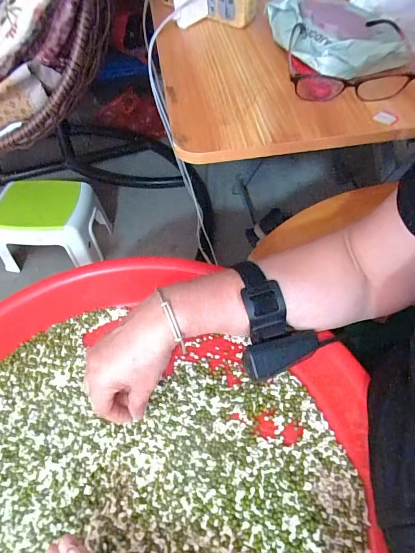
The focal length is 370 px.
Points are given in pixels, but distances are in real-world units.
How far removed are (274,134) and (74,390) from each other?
1.235 ft

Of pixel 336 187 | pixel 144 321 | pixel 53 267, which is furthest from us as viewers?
pixel 336 187

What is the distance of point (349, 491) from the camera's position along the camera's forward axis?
0.361 metres

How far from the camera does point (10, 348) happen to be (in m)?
0.473

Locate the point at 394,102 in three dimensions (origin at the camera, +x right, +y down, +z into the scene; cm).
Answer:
(22.2, -21.0, 46.4)

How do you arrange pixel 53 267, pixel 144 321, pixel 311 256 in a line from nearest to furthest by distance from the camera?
pixel 144 321 < pixel 311 256 < pixel 53 267

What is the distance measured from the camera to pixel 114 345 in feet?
1.105

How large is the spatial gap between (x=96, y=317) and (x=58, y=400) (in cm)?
11.7

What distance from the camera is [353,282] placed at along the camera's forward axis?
1.201 feet

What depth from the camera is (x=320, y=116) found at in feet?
1.500

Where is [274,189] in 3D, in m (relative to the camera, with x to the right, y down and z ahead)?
(0.226, -0.307, 1.323)

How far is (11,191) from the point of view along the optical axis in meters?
1.048

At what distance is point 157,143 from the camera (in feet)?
4.932

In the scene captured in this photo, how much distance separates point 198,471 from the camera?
0.367m

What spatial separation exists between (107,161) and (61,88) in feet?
2.935

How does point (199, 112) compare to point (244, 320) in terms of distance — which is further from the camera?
point (199, 112)

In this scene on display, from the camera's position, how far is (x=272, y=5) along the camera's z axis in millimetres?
535

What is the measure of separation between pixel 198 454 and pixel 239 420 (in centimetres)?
5.5

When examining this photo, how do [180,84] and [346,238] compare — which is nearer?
[346,238]

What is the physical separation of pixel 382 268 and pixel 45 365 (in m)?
0.394

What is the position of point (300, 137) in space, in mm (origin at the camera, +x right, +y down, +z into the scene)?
(103, -157, 427)

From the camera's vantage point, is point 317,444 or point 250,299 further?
point 317,444

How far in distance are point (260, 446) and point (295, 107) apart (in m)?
0.393
